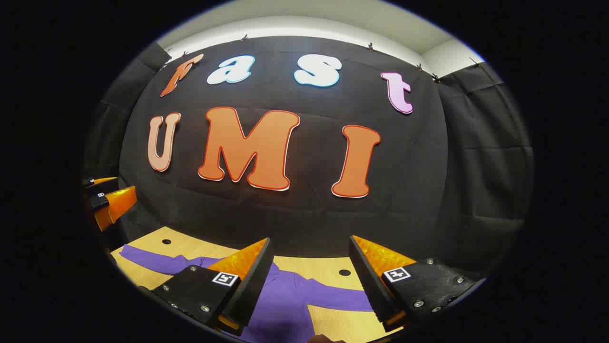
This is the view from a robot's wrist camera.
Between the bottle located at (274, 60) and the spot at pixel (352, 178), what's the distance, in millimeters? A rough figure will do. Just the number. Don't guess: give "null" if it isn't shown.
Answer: null
Where in the image do you see the table, and how far from the camera (in millimeters)? Don't guess: give "null" if it isn't shown.
Answer: (328, 267), 556 millimeters
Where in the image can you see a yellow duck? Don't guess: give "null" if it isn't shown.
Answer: null
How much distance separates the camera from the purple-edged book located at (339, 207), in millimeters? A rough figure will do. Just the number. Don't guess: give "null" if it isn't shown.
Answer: null
Of the spot at pixel (258, 86) and the spot at pixel (372, 199), is the latter farther from the camera? True or false?
Answer: True
